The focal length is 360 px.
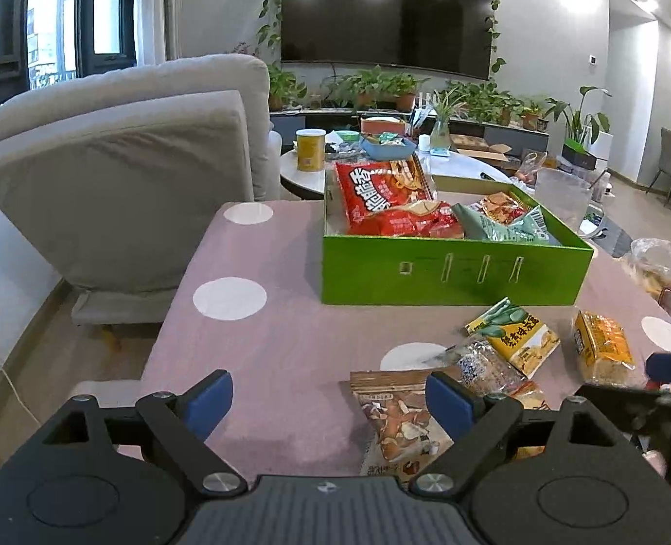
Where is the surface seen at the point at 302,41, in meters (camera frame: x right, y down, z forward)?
(-0.222, -1.640, 2.202)

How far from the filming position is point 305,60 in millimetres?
2285

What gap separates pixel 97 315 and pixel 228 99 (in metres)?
0.693

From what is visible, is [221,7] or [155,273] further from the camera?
[221,7]

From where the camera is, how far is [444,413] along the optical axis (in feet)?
0.383

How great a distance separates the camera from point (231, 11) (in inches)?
79.34

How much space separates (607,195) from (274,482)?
3724 millimetres

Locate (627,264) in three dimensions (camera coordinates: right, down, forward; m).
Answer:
(0.577, -0.024, 0.548)

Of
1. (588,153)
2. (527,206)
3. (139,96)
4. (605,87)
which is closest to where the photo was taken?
(527,206)

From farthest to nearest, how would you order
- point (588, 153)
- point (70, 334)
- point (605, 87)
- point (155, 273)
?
point (605, 87)
point (588, 153)
point (70, 334)
point (155, 273)

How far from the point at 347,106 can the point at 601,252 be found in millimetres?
2328

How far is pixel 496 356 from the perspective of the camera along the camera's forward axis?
9.87 inches

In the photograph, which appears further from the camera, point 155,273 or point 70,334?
point 70,334

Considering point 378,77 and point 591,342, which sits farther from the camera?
point 378,77

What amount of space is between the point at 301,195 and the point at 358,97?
1.766 metres

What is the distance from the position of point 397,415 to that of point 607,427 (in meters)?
0.157

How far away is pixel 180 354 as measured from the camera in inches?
10.85

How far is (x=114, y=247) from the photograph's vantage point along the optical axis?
0.697 metres

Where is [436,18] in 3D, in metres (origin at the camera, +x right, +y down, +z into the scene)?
(0.762, -1.907, 2.160)

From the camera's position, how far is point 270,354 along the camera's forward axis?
11.11 inches

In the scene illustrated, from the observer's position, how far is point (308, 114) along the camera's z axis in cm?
234.8

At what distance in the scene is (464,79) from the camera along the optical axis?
2.456 meters

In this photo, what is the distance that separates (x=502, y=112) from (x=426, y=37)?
81.8 cm
